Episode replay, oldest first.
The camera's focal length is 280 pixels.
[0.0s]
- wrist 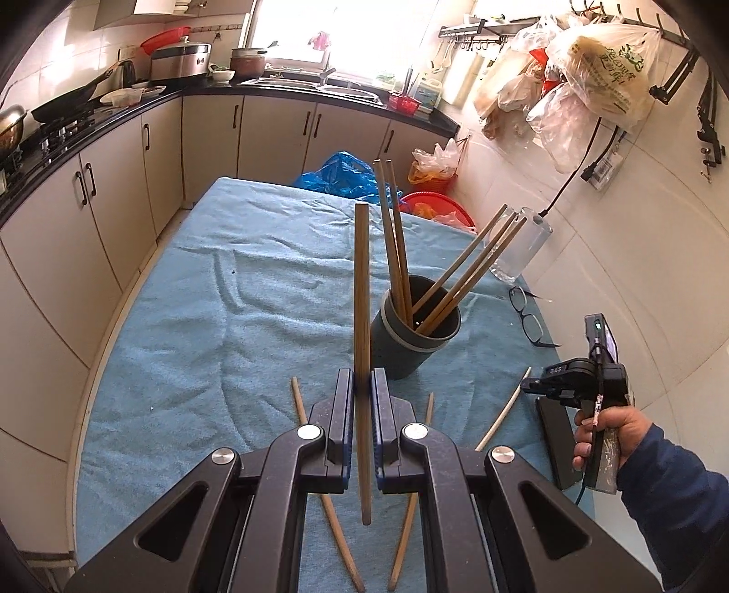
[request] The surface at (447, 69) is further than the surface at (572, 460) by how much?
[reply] 35 in
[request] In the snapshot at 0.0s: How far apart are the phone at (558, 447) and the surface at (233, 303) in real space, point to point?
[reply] 20 in
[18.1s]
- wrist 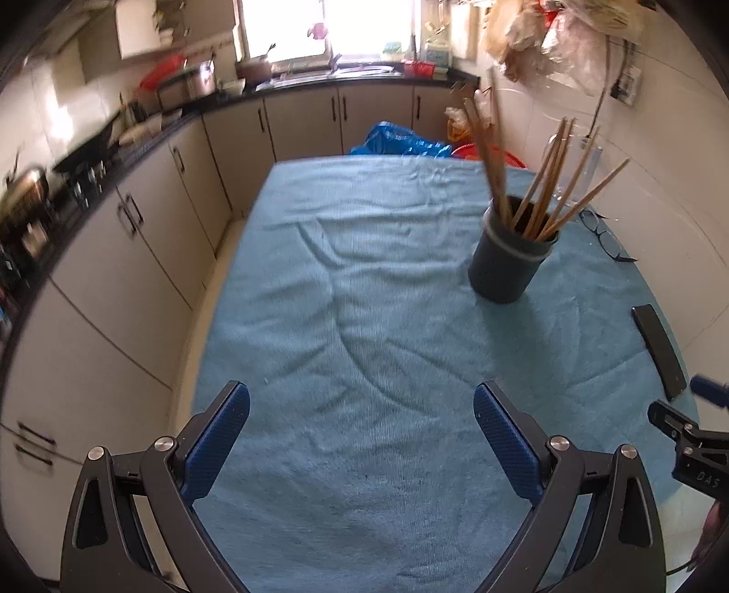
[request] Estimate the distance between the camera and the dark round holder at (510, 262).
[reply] 10 in
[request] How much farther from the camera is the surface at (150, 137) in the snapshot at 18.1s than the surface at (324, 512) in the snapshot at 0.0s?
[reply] 22 in
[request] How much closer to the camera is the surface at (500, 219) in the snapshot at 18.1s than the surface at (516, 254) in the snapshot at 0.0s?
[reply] 10 in
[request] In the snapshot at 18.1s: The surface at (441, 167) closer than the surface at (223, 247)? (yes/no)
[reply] Yes
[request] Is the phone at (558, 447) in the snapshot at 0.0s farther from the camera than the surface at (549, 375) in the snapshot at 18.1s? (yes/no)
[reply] Yes
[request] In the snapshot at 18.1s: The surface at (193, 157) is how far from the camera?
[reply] 41 in
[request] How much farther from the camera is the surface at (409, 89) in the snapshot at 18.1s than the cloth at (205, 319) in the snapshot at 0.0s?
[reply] 30 in
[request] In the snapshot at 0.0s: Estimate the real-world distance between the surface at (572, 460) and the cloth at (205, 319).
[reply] 22 in
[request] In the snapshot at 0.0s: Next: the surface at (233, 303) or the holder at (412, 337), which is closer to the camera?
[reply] The holder at (412, 337)
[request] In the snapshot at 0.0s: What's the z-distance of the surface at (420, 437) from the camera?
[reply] 3 in
